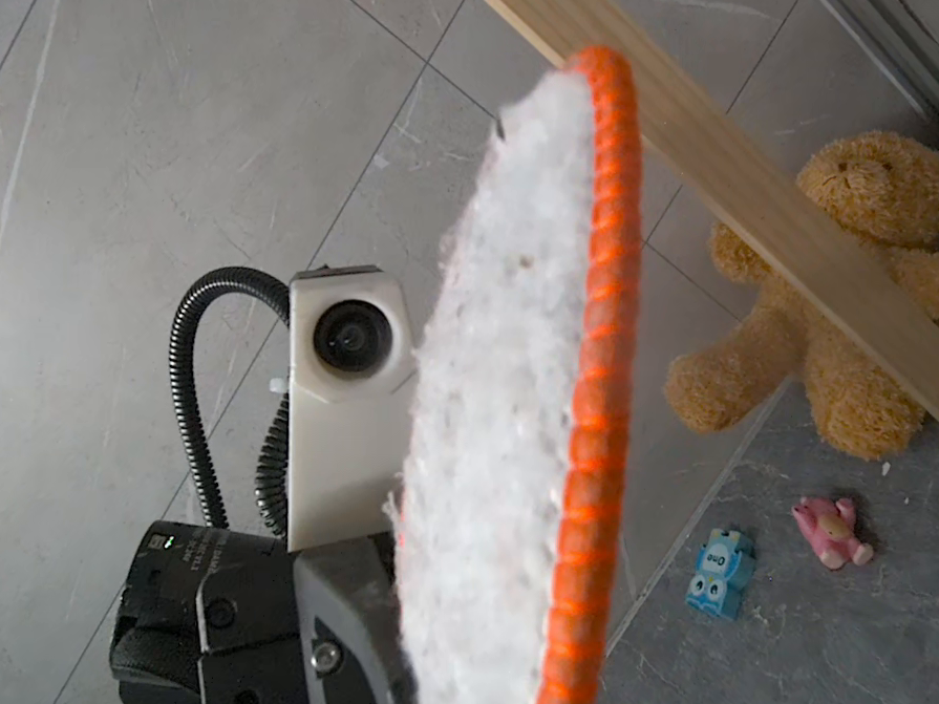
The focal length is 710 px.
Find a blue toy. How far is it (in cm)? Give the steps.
Pixel: (730, 552)
Opposite edges: (709, 612), (736, 531)
Size in the image = sqrt((736 - 709)^2 + (612 - 531)^2) = 85 px
Actual size: about 7.0 cm
Depth = focal length * actual size / size in the image = 710 * 7.0 / 85 = 58.5 cm
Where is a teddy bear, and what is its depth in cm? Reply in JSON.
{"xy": [891, 189], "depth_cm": 58.3}
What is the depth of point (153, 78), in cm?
55.0
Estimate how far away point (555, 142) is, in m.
0.085
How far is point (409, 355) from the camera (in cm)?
20.0
